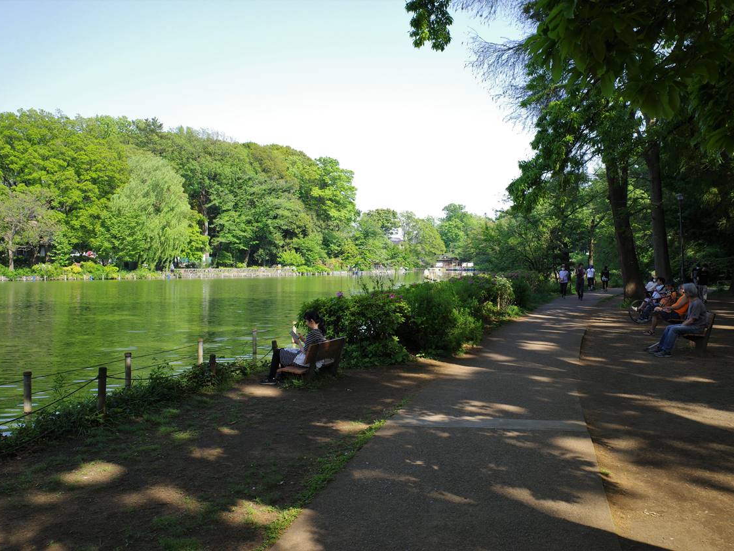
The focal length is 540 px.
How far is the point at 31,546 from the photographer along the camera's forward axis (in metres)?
3.80

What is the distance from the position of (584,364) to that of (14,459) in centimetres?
901

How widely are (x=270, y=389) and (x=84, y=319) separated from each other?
1804cm

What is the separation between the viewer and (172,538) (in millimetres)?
3809

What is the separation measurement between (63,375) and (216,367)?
4.60 meters

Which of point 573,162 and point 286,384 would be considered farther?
point 573,162

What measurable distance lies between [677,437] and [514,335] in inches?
318

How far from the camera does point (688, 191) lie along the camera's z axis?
22633 millimetres

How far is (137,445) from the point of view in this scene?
6026mm

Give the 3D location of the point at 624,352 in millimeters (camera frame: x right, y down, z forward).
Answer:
(5478, 1637, 11444)

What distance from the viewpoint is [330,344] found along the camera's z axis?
8.79m

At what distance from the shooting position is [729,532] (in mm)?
3860

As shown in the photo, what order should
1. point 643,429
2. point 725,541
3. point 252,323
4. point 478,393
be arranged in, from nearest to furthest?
point 725,541
point 643,429
point 478,393
point 252,323

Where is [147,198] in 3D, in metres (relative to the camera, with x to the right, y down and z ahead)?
(-25.44, -8.91, 63.19)

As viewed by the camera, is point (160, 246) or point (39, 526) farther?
point (160, 246)

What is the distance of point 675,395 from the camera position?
7798 millimetres

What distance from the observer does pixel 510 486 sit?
14.9ft

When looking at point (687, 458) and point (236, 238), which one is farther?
point (236, 238)

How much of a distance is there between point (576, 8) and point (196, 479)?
4729 mm

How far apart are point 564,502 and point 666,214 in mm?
25209

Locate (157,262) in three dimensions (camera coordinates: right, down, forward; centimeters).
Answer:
(-2495, -151, 6506)

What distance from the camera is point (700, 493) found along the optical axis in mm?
4533

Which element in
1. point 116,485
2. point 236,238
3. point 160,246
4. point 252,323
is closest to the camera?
point 116,485
